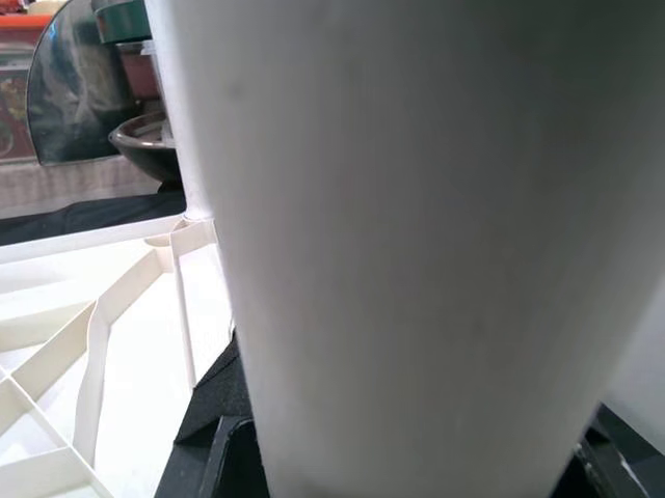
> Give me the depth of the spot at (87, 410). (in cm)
approx. 22.6 cm
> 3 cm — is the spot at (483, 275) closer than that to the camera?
no
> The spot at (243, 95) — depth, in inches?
approx. 2.1 in
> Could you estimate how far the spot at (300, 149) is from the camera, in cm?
approx. 5.1 cm
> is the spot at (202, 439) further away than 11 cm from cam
no
